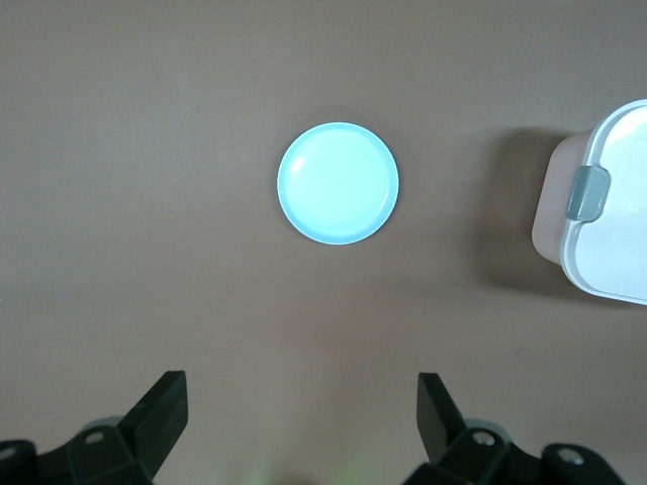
To keep the lid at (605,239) in the shot while discarding one half, right or left, which half goes?
left

To push the lid off the farther of the photo's left and right edges, which side of it do I poke, right or left?
right

